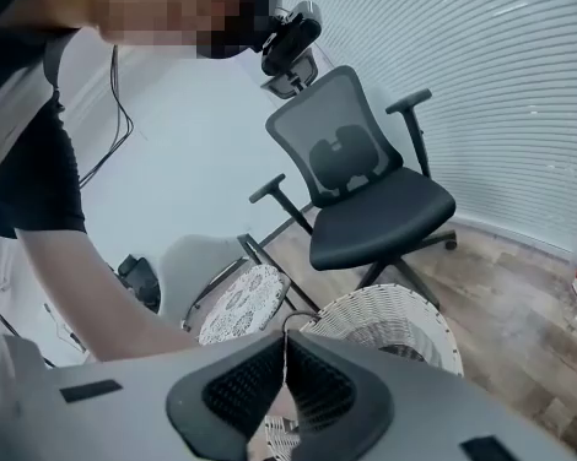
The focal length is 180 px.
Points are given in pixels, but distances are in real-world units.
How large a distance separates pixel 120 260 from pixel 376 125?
3183mm

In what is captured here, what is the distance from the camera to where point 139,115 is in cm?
174.3

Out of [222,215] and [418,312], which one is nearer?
[418,312]

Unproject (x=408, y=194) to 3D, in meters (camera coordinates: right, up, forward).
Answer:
(0.408, 0.128, 0.568)

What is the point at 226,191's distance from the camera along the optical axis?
221.0 centimetres

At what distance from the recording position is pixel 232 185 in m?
2.21

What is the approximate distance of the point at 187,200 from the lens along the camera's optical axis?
83.94 inches

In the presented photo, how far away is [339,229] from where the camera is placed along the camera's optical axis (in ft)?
2.23

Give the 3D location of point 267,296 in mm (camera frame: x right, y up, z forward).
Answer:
(-71, -216, 587)

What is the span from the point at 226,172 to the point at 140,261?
1650 mm

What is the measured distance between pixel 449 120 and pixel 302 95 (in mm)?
710

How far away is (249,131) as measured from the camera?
2078 mm

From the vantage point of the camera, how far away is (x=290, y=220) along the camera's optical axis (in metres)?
2.47

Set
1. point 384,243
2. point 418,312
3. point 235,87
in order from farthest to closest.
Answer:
point 235,87 > point 384,243 > point 418,312

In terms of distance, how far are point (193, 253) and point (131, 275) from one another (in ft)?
6.73

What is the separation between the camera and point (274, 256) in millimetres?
2086

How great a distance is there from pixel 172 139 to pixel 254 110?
40.71 inches

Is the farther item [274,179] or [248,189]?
[248,189]

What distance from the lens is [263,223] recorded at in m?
2.41

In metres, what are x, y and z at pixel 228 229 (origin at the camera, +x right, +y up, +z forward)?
(-0.764, 0.012, 2.334)

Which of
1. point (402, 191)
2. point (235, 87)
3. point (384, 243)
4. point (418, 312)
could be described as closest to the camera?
point (418, 312)

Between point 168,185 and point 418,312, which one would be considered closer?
point 418,312

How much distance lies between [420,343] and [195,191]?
242.7cm
